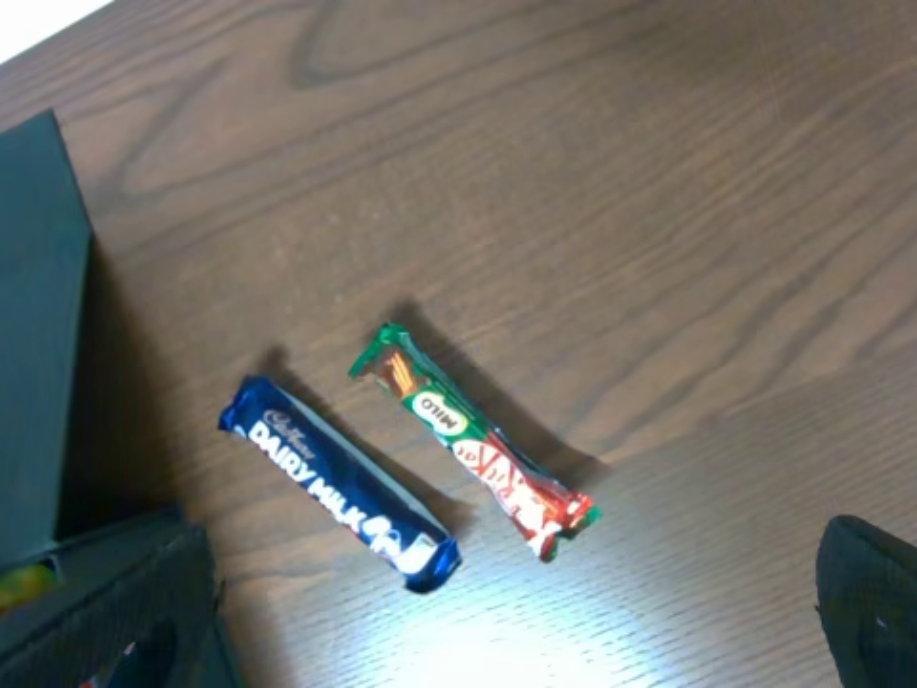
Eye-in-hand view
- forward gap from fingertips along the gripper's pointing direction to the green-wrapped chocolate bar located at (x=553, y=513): 0.156 m.
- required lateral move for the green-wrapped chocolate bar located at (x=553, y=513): Right.
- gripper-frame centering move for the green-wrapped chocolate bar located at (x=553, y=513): 0.020 m right / 0.119 m down.
